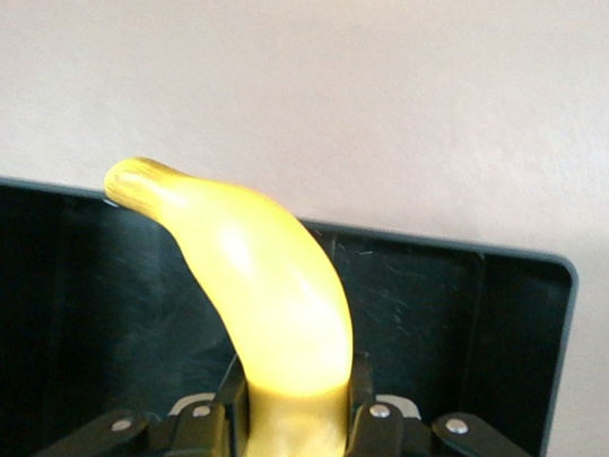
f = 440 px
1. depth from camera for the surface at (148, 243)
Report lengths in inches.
12.4 inches.
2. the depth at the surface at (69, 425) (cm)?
32.8 centimetres.
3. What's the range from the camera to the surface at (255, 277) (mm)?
127 millimetres.
